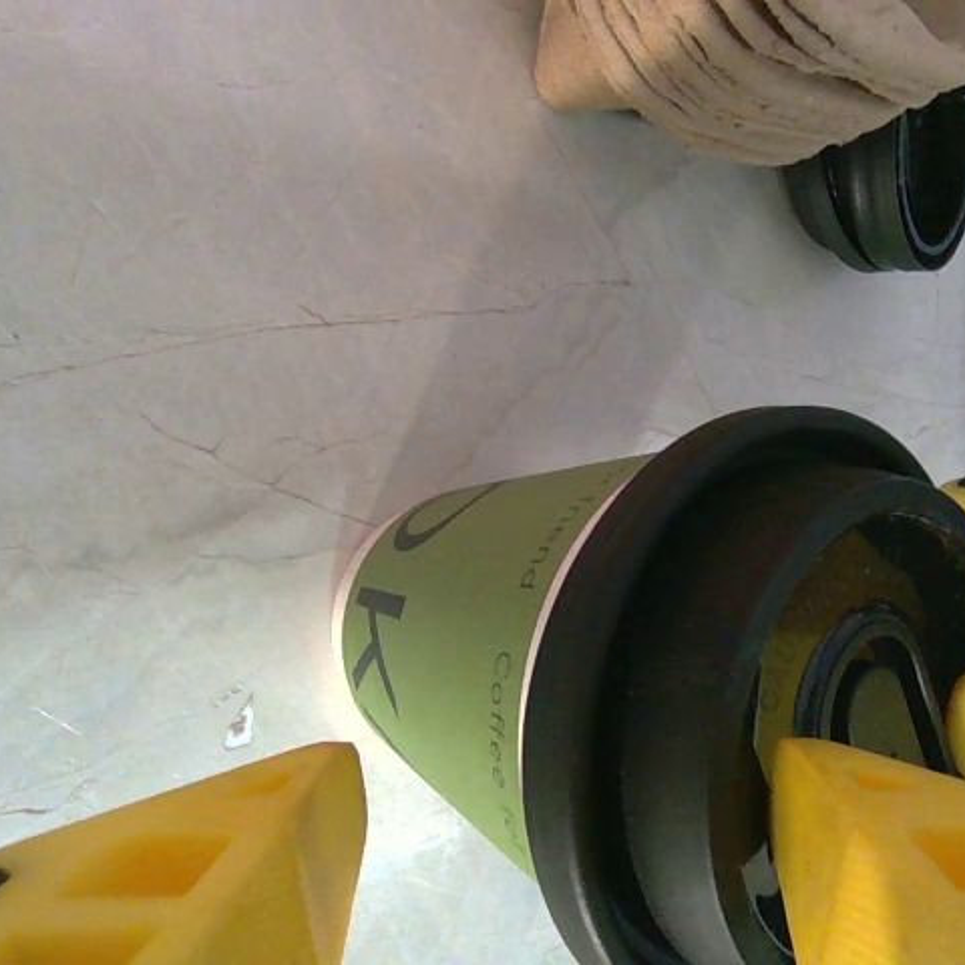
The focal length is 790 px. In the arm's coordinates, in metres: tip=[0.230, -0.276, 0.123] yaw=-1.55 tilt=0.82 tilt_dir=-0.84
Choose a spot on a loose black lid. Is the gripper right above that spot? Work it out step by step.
Loose black lid: at (901, 181)
Going straight down, the gripper lands at: (564, 783)
Gap right in the image ≈ 0.177 m
Gap up in the image ≈ 0.136 m
Image right, in the arm's axes = (cos(yaw), sin(yaw)) = (cos(-1.55), sin(-1.55)) = (0.021, -1.000)
Image up, in the arm's axes = (-sin(yaw), cos(yaw)) = (1.000, 0.021)
Move = gap right × image right + gap up × image up = 0.177 × (0.021, -1.000) + 0.136 × (1.000, 0.021) = (0.140, -0.174) m
Goal = tip + move = (0.230, -0.276) + (0.140, -0.174) = (0.370, -0.450) m
Length of the move = √(0.140² + (-0.174)²) = 0.223 m
Lined up (within 0.02 m)? 0.223 ≥ 0.02, so no
